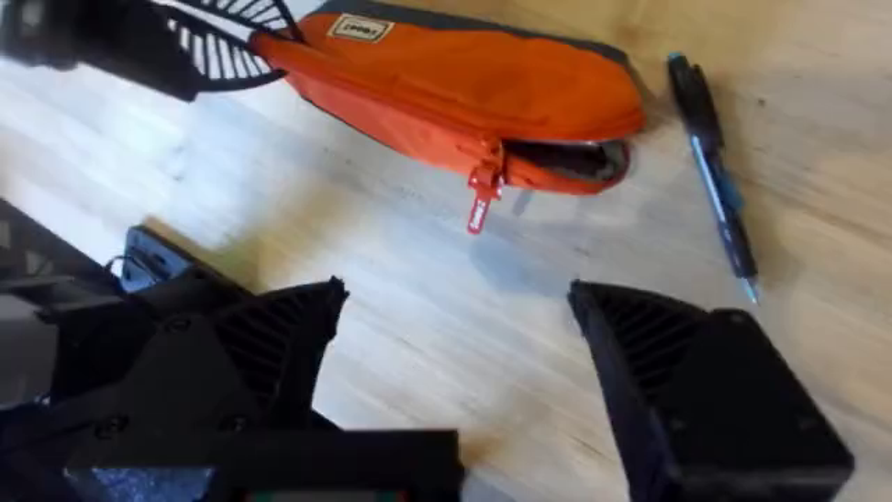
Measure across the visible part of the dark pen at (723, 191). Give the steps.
Physical size ≈ 14.1 cm
Opposite edges: (678, 54), (756, 288)
Size in pixels = sqrt((756 - 678)^2 + (288 - 54)^2) = 247 px
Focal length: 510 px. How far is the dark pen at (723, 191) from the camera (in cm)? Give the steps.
Distance from the camera = focal length * physical size / size in pixels = 510 * 14.1 / 247 = 29.1 cm
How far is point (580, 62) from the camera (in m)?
0.259
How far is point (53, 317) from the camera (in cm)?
30.9
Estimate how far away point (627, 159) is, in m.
0.287
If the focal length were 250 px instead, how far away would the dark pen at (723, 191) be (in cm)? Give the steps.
Distance from the camera = focal length * physical size / size in pixels = 250 * 14.1 / 247 = 14.3 cm
